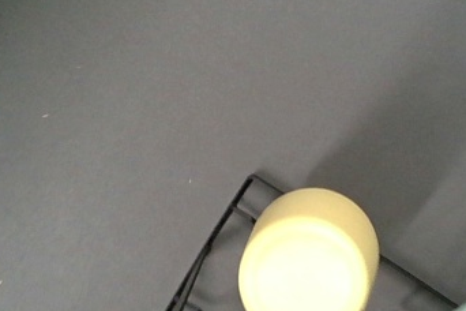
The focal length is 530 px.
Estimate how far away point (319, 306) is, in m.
0.224
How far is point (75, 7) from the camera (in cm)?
35.5
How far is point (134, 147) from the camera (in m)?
0.368
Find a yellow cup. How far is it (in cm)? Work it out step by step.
Pixel: (309, 261)
Edges: (246, 244), (369, 290)
Span in the image = sqrt((369 - 246)^2 + (290 - 244)^2) = 131 px
Real span: about 5.6 cm
Depth = focal length * real span / span in the image = 530 * 5.6 / 131 = 22.7 cm
